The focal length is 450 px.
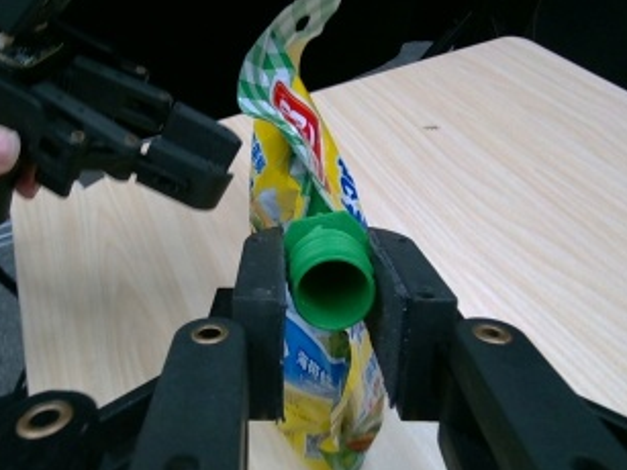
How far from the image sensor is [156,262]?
1.062ft

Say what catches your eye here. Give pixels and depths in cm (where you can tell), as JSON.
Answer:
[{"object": "worktop", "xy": [529, 197], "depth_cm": 37.2}, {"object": "green cap", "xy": [327, 274]}, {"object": "bag", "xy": [288, 146]}]

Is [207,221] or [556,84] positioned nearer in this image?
[207,221]

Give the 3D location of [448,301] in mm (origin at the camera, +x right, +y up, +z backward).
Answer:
(22, -11, -76)

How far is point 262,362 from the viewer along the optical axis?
76 millimetres

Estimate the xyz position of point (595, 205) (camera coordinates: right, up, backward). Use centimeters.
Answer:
(22.5, 2.4, -36.7)

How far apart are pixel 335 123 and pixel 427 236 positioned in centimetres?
15.9

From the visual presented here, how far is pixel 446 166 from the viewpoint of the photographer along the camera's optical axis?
39.7 cm

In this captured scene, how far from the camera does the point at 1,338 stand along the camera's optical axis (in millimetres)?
952

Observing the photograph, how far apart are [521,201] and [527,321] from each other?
115 mm

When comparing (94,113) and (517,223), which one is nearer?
(94,113)

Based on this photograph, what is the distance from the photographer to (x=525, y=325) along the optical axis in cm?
29.3

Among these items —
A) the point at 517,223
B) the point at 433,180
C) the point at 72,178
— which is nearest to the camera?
the point at 72,178

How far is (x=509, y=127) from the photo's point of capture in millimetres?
435

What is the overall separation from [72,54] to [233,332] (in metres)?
0.189

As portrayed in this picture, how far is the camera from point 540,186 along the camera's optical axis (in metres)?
0.381

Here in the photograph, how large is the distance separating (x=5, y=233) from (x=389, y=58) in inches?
50.73

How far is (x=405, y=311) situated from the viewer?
7.7 cm
